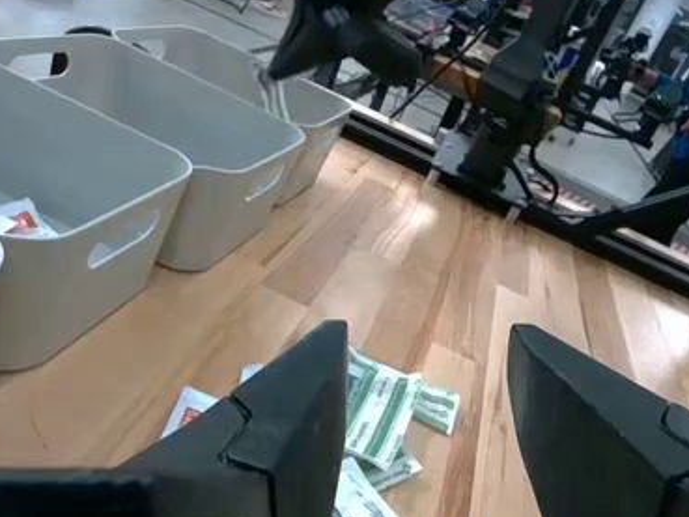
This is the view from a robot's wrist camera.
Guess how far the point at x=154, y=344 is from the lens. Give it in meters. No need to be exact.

Around 0.33 m.

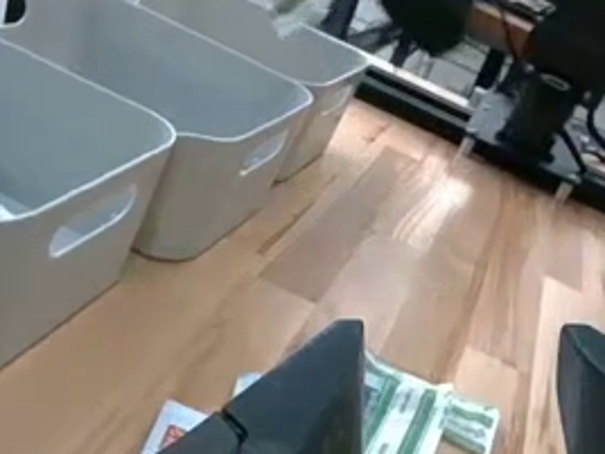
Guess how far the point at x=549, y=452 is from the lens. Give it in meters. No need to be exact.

Around 0.36 m.

